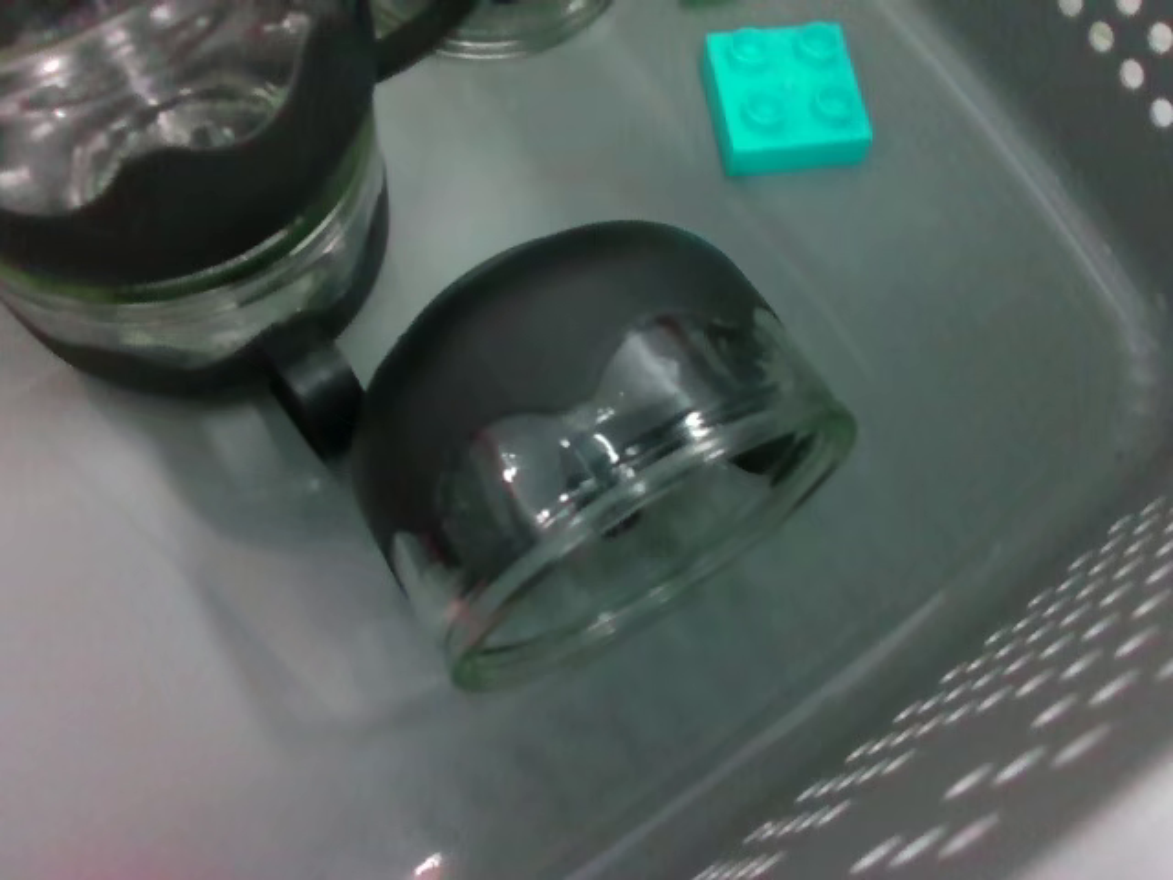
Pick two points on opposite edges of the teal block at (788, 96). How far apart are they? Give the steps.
Actual span: about 3.2 cm
Endpoints: (710, 106), (858, 89)
Apparent span = sqrt((858 - 710)^2 + (106 - 89)^2) = 149 px
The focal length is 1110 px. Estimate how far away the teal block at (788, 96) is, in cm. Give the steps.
Distance = focal length * actual span / apparent span = 1110 * 3.2 / 149 = 23.8 cm
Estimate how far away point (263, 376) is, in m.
0.197
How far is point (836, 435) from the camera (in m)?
0.180
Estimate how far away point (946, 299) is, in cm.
23.6
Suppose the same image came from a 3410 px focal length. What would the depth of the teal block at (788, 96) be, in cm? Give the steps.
Distance = focal length * actual span / apparent span = 3410 * 3.2 / 149 = 73.2 cm
